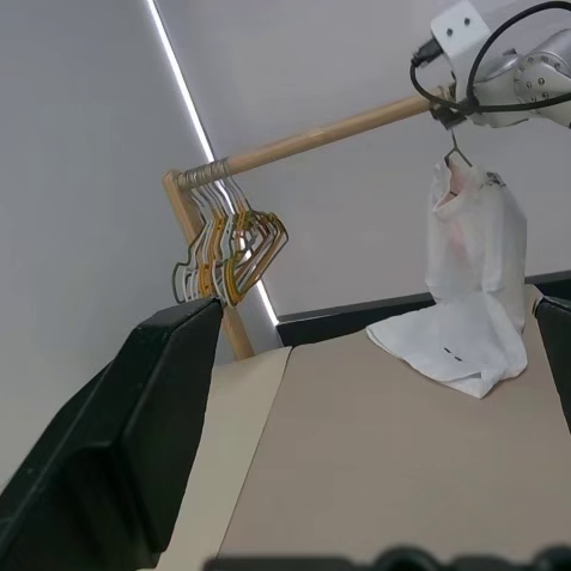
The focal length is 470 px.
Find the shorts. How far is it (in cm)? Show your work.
Position in the image: (474, 240)
Edges: (432, 380), (511, 192)
Apparent size = √((511 - 432)² + (380 - 192)²) = 204 px
True size ≈ 24.6 cm
Distance = focal length · true size / apparent size = 470 · 24.6 / 204 = 56.7 cm
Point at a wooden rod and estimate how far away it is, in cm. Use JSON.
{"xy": [346, 120], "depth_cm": 68.2}
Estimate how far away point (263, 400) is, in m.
0.65
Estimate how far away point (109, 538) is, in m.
0.06
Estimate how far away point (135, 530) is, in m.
0.07
